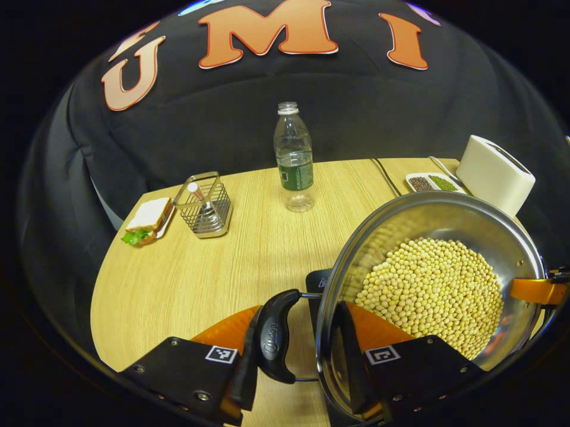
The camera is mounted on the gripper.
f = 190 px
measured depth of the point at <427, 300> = 13.0 cm.
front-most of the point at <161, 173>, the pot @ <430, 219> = The pot @ <430, 219>.
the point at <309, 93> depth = 33.8 cm.
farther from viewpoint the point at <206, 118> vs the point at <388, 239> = The point at <206, 118>.
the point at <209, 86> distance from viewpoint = 32.9 cm.
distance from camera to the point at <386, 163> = 44.2 cm.
